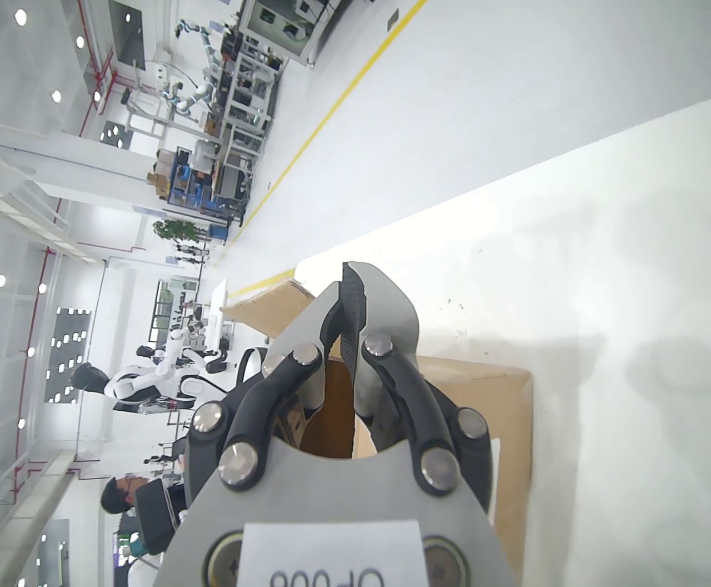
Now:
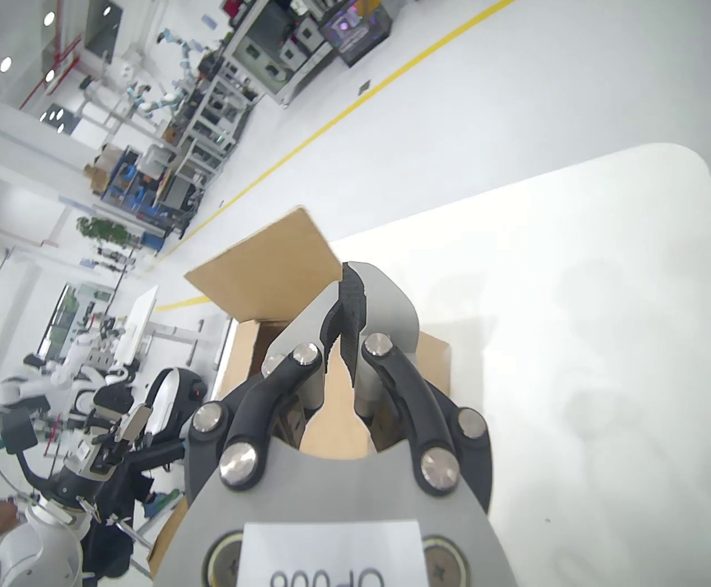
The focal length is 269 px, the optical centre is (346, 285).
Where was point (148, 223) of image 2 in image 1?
[211, 216]
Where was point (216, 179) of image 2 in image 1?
[261, 161]
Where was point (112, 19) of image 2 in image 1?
[134, 24]
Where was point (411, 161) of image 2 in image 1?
[459, 98]
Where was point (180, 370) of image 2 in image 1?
[260, 350]
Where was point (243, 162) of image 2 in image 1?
[281, 138]
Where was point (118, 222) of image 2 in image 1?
[186, 220]
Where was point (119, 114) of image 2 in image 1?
[161, 119]
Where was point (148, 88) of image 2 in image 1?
[180, 85]
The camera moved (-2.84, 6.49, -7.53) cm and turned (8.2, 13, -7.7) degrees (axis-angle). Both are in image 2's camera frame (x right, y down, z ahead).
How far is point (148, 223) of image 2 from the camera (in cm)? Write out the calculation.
In image 1: (211, 216)
Lens distortion: small
With the camera's turn undone = (211, 216) rotated by (-8.2, -13, 7.7) degrees = (140, 225)
Parallax in x = 140 − 148 = -8 px, too small to triangulate
Depth ≈ 515.8 cm
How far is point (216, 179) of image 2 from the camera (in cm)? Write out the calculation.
In image 1: (261, 161)
Lens distortion: small
With the camera's turn undone = (261, 161) rotated by (-8.2, -13, 7.7) degrees = (211, 181)
Parallax in x = 211 − 216 = -5 px, too small to triangulate
Depth ≈ 446.9 cm
